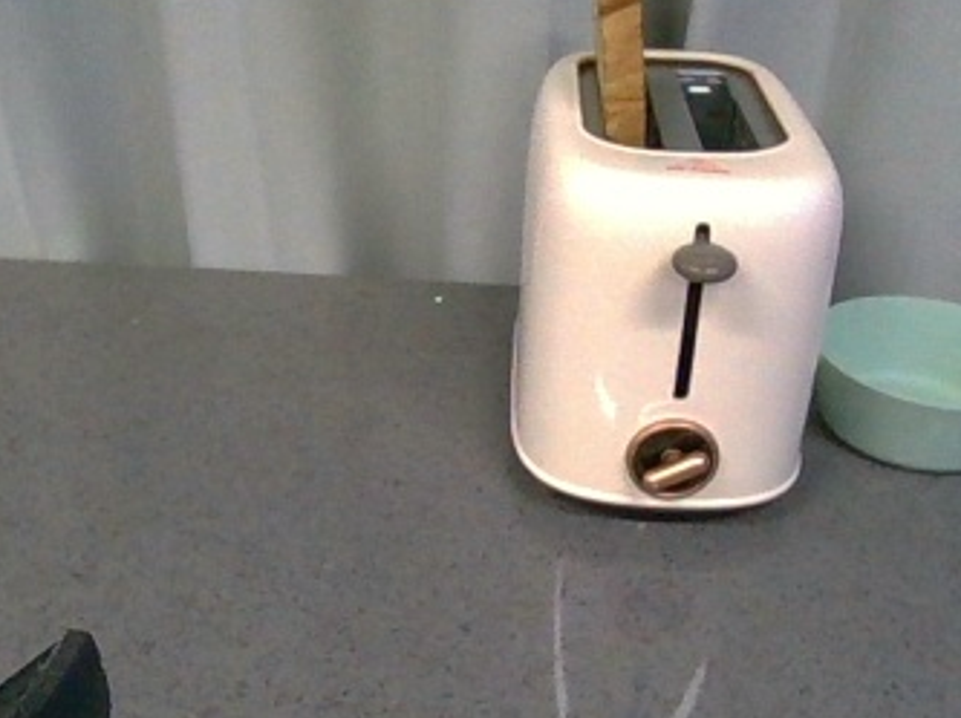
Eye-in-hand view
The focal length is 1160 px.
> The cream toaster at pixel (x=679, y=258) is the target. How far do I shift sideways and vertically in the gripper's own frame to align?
77 mm right and 87 mm down
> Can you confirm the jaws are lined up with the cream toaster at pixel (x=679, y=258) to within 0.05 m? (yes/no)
no
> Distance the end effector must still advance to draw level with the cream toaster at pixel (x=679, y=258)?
329 mm
